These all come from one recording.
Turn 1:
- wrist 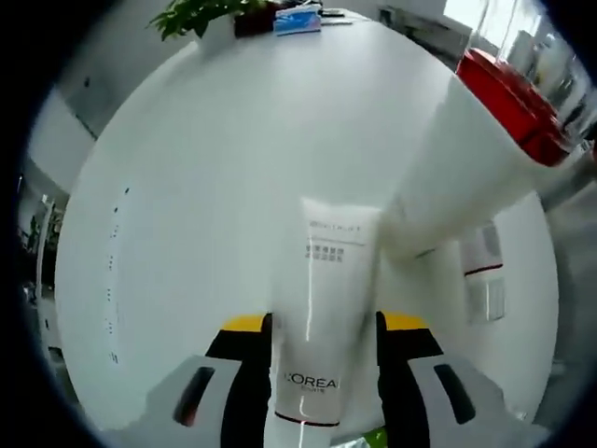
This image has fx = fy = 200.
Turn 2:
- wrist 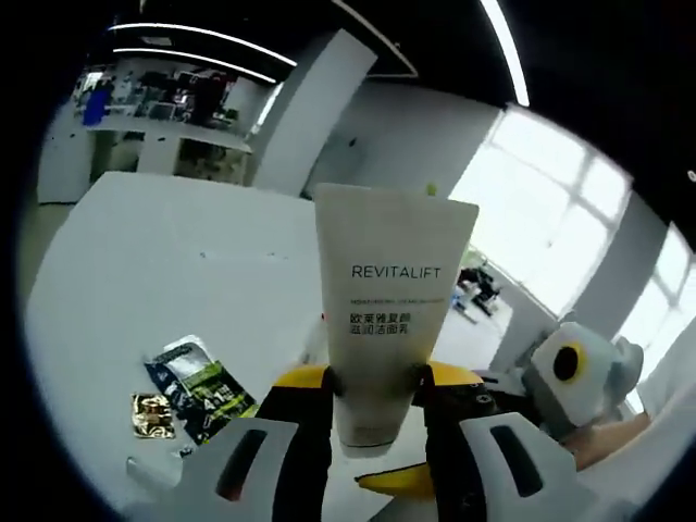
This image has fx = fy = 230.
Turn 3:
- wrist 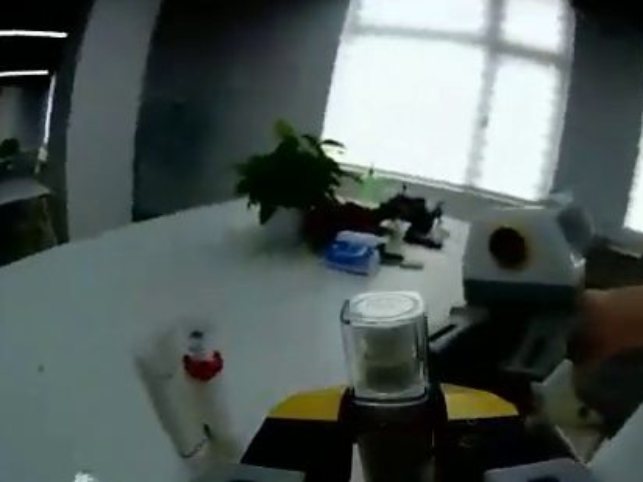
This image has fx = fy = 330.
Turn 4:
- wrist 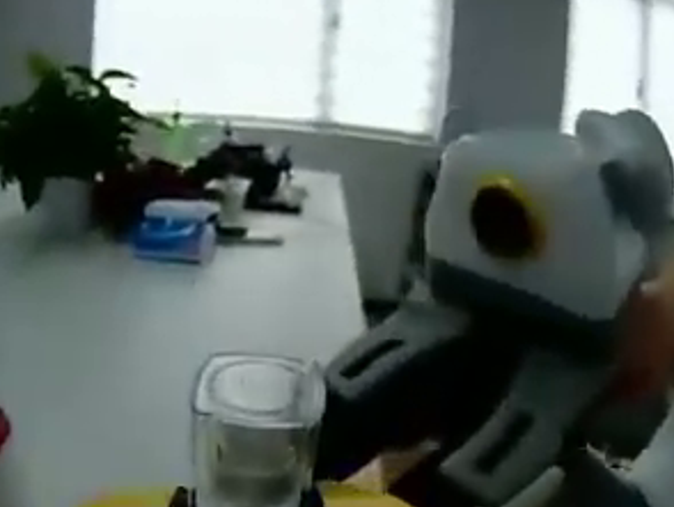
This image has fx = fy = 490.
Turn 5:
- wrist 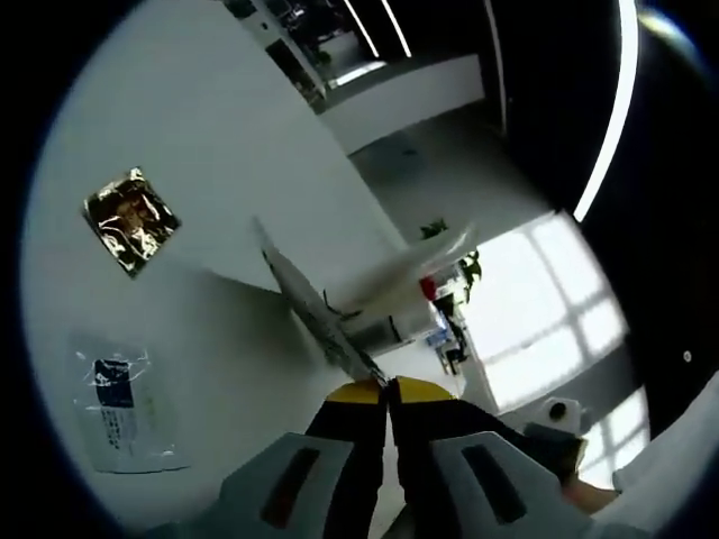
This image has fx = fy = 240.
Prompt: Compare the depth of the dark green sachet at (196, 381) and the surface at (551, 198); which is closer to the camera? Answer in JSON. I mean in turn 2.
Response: {"estimate": "dark green sachet at (196, 381)"}

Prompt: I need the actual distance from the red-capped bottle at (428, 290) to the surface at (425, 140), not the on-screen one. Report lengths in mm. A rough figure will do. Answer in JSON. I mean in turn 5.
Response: {"estimate_mm": 3385}

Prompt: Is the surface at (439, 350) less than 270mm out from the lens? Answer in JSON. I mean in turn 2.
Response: {"estimate": false}

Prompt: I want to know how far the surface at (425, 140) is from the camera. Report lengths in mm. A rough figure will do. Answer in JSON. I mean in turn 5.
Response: {"estimate_mm": 2961}

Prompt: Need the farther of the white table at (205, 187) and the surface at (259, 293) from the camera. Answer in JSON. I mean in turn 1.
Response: {"estimate": "white table at (205, 187)"}

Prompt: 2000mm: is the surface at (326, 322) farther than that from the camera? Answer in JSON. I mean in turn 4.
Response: {"estimate": false}

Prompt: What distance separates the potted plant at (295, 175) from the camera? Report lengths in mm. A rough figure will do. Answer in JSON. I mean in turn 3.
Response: {"estimate_mm": 1014}

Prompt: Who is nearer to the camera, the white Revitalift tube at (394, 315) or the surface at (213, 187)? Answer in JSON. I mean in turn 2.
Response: {"estimate": "white Revitalift tube at (394, 315)"}

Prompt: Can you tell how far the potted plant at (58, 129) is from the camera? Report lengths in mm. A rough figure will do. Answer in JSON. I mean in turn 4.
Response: {"estimate_mm": 804}

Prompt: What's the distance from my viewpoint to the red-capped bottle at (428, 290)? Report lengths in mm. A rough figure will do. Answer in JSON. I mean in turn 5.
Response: {"estimate_mm": 252}

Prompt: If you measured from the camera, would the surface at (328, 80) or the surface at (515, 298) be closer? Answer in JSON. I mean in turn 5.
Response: {"estimate": "surface at (515, 298)"}

